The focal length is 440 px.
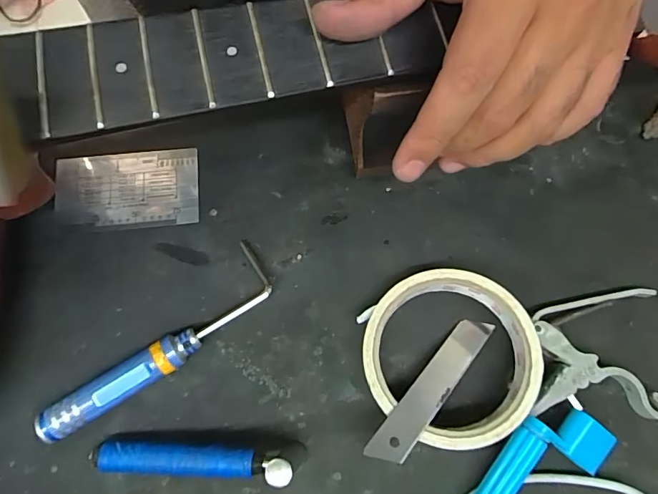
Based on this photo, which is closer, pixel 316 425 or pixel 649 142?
pixel 316 425

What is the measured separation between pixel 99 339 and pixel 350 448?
0.157 metres

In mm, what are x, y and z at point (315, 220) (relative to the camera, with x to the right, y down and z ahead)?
(-8, -17, 277)

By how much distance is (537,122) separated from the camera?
17.3 cm

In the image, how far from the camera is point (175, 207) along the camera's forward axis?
27.6cm

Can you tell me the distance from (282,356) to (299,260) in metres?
0.058

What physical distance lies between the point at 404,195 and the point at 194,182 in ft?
0.448

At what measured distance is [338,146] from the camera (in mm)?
289

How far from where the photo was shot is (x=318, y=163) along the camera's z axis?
0.287 metres

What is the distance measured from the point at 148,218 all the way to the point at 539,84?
8.90 inches

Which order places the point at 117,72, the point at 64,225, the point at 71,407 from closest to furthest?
the point at 117,72
the point at 71,407
the point at 64,225

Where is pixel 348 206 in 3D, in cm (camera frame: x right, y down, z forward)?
(1.3, -2.6, 28.0)

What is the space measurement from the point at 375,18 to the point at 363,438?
8.26 inches

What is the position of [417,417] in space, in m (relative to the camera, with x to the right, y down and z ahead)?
(0.045, 0.088, 0.224)

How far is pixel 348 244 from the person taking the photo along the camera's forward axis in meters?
0.273

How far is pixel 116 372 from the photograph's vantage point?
23.4cm

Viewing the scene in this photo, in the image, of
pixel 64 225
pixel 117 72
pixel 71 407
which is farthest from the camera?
pixel 64 225

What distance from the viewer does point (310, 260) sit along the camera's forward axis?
0.270m

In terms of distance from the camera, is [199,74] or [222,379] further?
[222,379]

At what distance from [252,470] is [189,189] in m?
0.169

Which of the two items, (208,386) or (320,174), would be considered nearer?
(208,386)

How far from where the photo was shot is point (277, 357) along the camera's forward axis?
0.254 meters

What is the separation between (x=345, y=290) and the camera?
26.3cm
